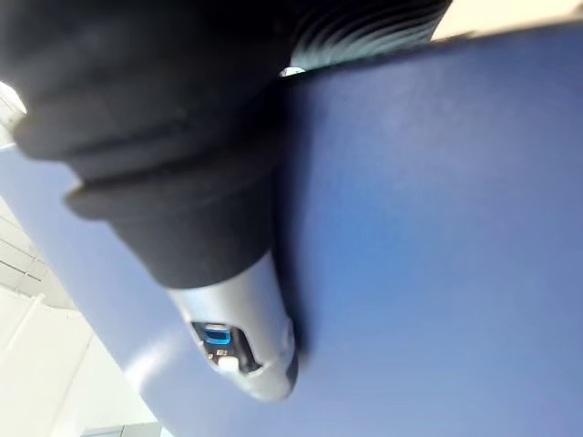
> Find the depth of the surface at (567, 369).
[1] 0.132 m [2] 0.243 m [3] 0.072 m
[3]
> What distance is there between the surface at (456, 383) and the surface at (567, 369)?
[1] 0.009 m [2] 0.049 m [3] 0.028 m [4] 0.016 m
[3]
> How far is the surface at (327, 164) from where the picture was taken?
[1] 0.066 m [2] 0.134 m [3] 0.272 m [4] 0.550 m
[1]
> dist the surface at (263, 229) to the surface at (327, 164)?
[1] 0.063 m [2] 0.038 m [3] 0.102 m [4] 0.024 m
[4]
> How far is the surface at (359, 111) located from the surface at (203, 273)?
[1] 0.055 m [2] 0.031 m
[1]
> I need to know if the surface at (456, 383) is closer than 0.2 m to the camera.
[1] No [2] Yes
[2]
